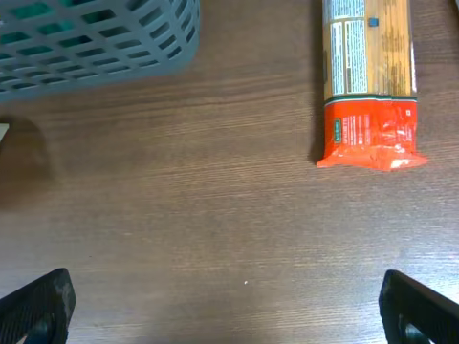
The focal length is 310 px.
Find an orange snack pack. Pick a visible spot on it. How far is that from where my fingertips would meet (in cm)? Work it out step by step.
Where the fingertips would meet: at (227, 285), depth ≈ 9.5 cm
Orange snack pack: at (369, 89), depth ≈ 29.5 cm
Forward = object depth − fingertip depth = 29.5 − 9.5 = 20.0 cm
Right of the fingertips ≈ 13.6 cm
Down from the fingertips ≈ -11.3 cm
Total distance = √(forward² + right² + down²) = √(20.0² + 13.6² + (-11.3)²) = 26.7 cm
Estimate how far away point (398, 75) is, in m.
0.300
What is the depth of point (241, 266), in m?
0.329
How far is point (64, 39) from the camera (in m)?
0.242
